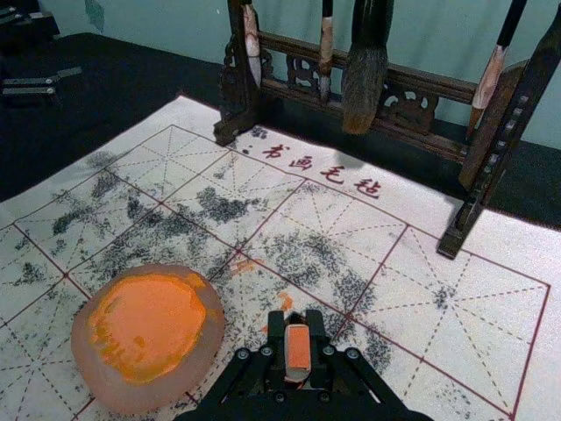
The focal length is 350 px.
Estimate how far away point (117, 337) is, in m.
0.217
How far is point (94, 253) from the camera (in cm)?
28.9
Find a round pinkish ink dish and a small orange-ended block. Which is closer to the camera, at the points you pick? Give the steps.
Round pinkish ink dish: pixel (199, 356), depth ≈ 20.7 cm
Small orange-ended block: pixel (299, 348), depth ≈ 13.8 cm
Compare the depths: 13.8 < 20.7
Closer to the camera: small orange-ended block
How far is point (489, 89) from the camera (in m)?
0.206
